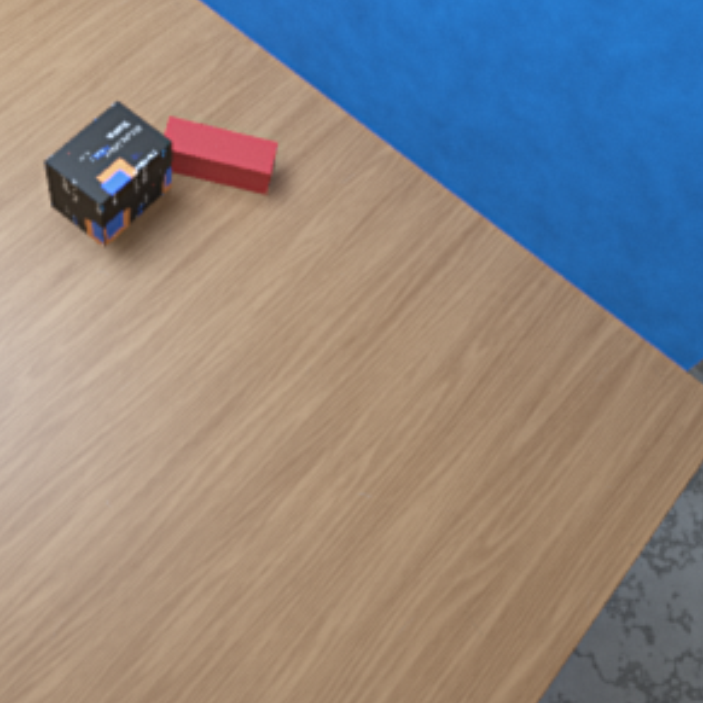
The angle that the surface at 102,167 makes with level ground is 0°.
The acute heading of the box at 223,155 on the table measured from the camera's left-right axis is 9°.
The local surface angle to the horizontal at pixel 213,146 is 2°.
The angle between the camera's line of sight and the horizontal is 61°.
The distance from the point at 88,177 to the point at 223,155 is 6 inches.
